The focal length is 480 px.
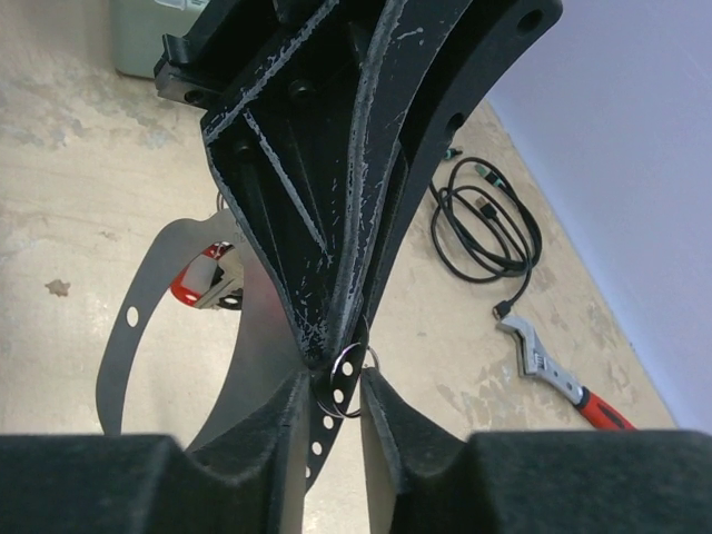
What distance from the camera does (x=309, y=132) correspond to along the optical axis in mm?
141

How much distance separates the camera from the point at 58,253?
0.369m

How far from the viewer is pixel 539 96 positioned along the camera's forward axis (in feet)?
2.569

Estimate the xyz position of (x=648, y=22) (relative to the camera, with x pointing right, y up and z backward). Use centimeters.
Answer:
(38.4, 32.1, -64.4)

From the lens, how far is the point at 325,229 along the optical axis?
0.454 ft

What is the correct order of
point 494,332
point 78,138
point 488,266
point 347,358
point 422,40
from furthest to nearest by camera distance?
point 488,266
point 494,332
point 78,138
point 347,358
point 422,40

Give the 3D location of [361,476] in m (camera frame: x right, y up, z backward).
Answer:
(0.004, -0.170, -0.388)

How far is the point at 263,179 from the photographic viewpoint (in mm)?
153

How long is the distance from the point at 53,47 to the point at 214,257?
43.1 cm

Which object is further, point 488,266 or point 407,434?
point 488,266

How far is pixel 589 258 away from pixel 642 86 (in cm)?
24.0

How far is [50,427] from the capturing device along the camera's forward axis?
0.309 metres

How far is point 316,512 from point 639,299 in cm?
54.1

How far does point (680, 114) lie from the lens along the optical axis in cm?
61.8

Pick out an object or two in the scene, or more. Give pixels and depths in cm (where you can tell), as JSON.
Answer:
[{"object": "red-headed key", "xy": [207, 273], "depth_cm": 19.2}, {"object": "keyring", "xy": [336, 413]}, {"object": "small silver split ring", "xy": [347, 373]}]

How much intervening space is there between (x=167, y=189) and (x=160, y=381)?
184 mm

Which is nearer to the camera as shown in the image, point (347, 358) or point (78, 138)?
point (347, 358)

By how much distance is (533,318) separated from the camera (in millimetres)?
586
